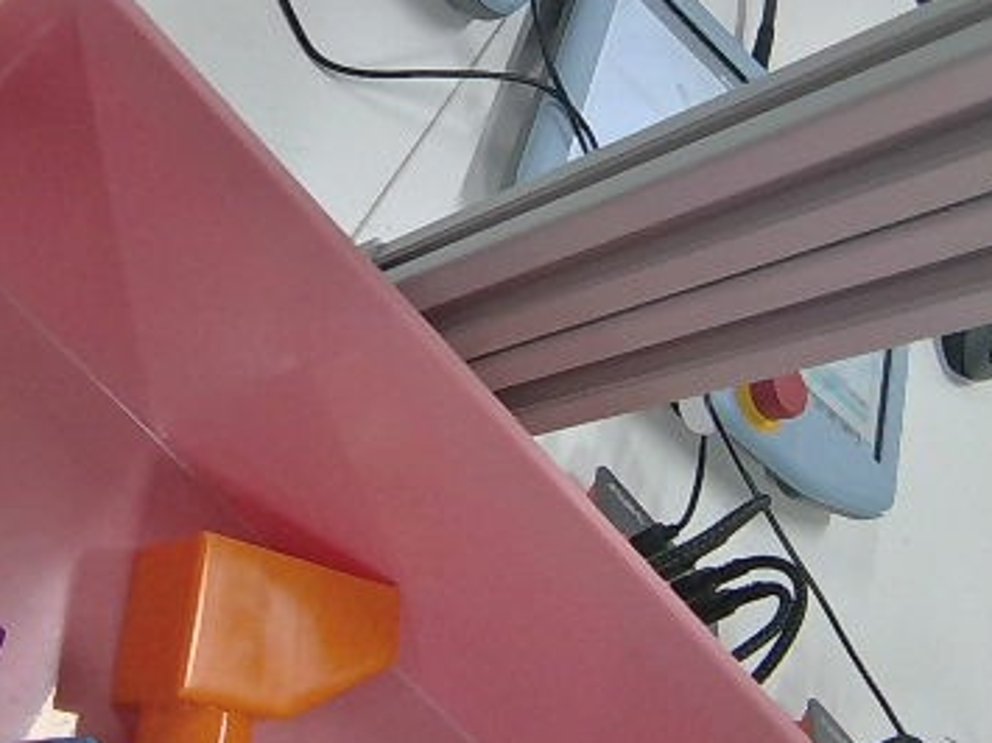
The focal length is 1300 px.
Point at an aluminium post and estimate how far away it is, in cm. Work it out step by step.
Pixel: (848, 185)
Endpoints: (832, 50), (956, 328)
Size in the image = √((956 − 832)² + (328 − 50)²) = 304 px
Real size ≈ 6.5 cm
Distance = focal length × real size ÷ size in the image = 1300 × 6.5 ÷ 304 = 27.8 cm
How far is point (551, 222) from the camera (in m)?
0.31
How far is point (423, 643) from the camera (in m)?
0.36
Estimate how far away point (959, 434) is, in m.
0.86
